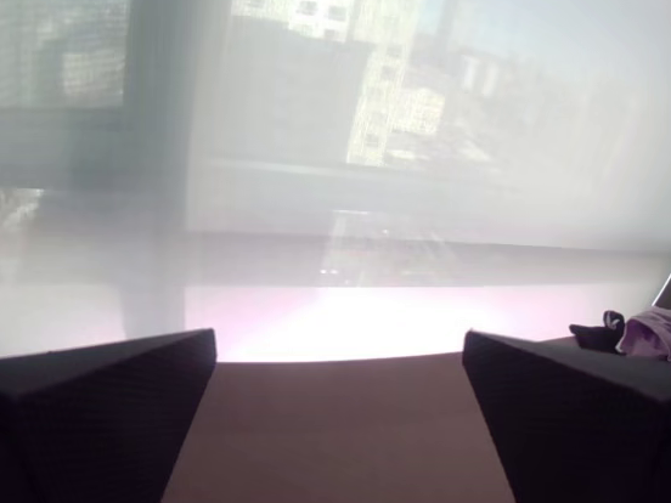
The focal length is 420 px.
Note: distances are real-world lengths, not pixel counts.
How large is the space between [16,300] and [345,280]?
1.887 feet

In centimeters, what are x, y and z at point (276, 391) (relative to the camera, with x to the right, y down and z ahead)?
(-7.6, 18.3, 52.1)

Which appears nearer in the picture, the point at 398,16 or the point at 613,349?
the point at 398,16

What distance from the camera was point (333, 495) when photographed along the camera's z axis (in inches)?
16.16

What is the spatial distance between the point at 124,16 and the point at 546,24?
1.933ft

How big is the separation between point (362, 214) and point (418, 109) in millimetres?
176

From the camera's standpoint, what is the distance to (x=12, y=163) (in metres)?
0.449

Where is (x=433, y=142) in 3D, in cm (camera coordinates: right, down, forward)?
(14.3, -15.8, 58.7)

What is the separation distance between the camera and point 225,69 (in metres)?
0.469

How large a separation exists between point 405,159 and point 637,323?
20.53 inches

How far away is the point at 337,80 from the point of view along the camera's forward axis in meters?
0.509

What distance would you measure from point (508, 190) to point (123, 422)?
0.697 metres

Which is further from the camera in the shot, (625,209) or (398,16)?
(625,209)

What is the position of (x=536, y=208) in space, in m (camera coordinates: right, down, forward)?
(0.367, -0.076, 0.702)

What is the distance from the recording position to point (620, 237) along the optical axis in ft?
2.677

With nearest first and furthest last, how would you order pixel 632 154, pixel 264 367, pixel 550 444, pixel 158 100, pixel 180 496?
1. pixel 550 444
2. pixel 180 496
3. pixel 158 100
4. pixel 264 367
5. pixel 632 154

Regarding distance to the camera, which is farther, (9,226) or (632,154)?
(632,154)

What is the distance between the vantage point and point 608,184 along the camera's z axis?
714 millimetres

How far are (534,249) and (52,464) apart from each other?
2.731 feet

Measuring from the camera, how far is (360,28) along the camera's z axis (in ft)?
1.559

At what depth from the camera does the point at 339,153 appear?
0.566 meters

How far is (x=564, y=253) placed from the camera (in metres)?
0.789

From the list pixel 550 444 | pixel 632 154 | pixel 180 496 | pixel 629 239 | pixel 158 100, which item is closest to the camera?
pixel 550 444
